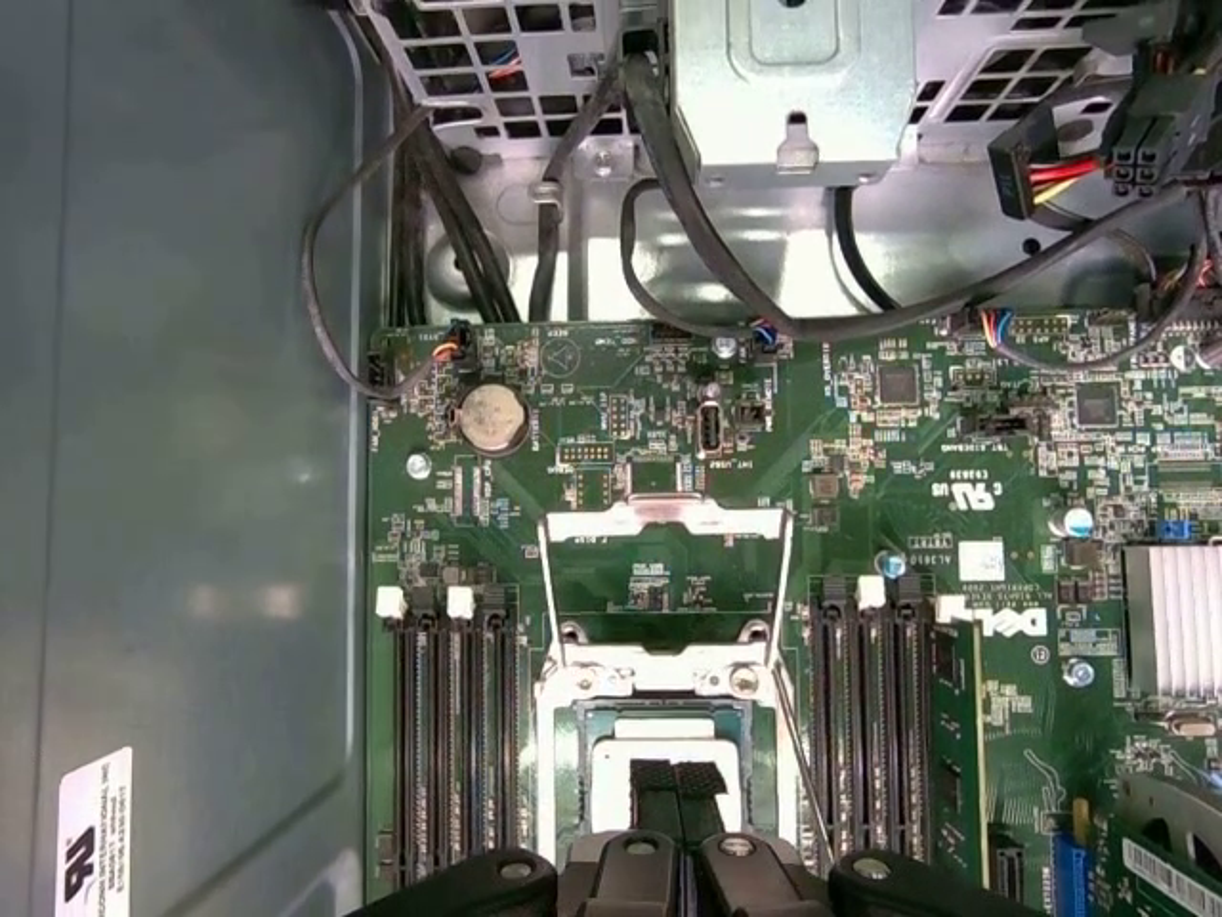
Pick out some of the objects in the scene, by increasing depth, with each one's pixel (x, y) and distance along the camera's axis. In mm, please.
1. black cable: [642, 86], 164 mm
2. blue connector: [1072, 864], 207 mm
3. silver heat sink: [1175, 593], 209 mm
4. blue connector: [1169, 530], 213 mm
5. black cable: [1182, 298], 213 mm
6. green motherboard: [890, 570], 216 mm
7. black memory slot: [890, 730], 217 mm
8. black memory slot: [917, 675], 217 mm
9. black memory slot: [858, 640], 219 mm
10. black memory slot: [821, 639], 221 mm
11. black cable: [592, 111], 222 mm
12. black memory slot: [506, 642], 224 mm
13. black memory slot: [403, 700], 225 mm
14. black memory slot: [438, 661], 225 mm
15. black memory slot: [455, 715], 225 mm
16. black memory slot: [422, 715], 226 mm
17. black cable: [411, 125], 227 mm
18. black cable: [842, 197], 237 mm

